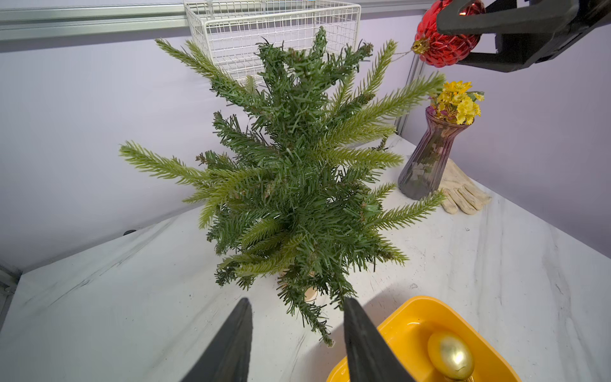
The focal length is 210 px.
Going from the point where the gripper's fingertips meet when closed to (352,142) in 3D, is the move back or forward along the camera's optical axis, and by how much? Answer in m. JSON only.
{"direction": "forward", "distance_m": 0.111}

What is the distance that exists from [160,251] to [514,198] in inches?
37.46

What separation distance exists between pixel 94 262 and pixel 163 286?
0.178m

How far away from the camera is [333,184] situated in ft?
0.861

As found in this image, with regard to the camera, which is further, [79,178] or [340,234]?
[79,178]

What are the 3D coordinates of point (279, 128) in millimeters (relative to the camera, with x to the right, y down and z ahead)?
(-20, -51, 195)

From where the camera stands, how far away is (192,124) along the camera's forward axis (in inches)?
19.06

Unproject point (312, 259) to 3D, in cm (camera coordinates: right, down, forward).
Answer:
(0.8, 5.0, 16.0)

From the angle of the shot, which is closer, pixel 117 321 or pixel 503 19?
pixel 503 19

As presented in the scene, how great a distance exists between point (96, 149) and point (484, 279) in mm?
811

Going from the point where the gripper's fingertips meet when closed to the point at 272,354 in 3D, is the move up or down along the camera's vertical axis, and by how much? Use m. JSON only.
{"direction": "down", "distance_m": 0.204}

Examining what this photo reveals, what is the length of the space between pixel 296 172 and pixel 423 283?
39.8cm

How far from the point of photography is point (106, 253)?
1.567 feet

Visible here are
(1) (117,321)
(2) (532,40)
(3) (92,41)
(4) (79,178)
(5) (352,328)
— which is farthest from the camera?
(4) (79,178)

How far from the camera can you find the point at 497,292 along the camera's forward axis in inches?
16.37

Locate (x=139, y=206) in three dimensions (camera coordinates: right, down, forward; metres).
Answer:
(-0.398, 0.042, 0.527)

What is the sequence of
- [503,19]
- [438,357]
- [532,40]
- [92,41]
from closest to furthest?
[503,19] → [532,40] → [438,357] → [92,41]

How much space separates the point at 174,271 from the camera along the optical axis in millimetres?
449

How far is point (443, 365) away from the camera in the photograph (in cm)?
30.8

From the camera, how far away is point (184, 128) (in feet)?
1.575

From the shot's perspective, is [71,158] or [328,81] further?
[71,158]

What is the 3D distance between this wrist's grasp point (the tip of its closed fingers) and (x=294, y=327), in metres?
0.334

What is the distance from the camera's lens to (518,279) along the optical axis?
433mm

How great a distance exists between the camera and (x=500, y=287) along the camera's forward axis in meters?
0.422

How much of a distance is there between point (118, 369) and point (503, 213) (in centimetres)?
86.5

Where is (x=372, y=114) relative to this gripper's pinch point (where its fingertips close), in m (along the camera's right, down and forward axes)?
(0.061, -0.109, 0.087)

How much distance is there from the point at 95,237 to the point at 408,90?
698 millimetres
